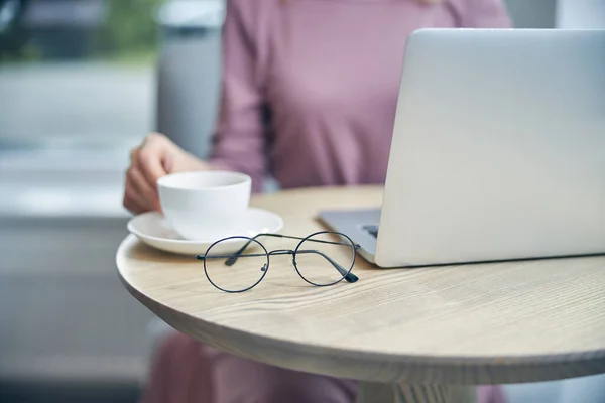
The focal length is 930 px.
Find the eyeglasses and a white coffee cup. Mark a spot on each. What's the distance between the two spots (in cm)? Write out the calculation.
Eyeglasses: pixel (255, 265), depth ~ 83.4 cm
White coffee cup: pixel (205, 203), depth ~ 83.9 cm
Offset in the image plane ~ 7.2 cm
Depth offset = 83.9 - 83.4 = 0.5 cm
Straight-line distance = sqrt(offset in the image plane**2 + depth offset**2) = sqrt(7.2**2 + 0.5**2) = 7.2 cm
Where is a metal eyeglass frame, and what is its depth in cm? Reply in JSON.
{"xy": [283, 251], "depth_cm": 84.1}
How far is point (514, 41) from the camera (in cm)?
74.9
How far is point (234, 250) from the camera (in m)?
0.853
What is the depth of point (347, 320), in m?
0.711
